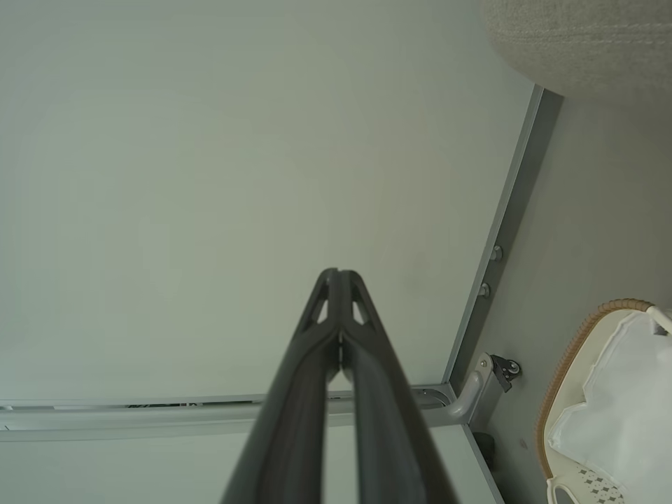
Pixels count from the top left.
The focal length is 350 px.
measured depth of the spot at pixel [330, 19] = 20 inches
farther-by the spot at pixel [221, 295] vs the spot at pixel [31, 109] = 8 inches
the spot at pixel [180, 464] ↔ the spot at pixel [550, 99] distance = 40 inches
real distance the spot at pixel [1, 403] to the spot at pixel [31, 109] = 30 inches
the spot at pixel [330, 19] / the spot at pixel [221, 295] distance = 21 inches
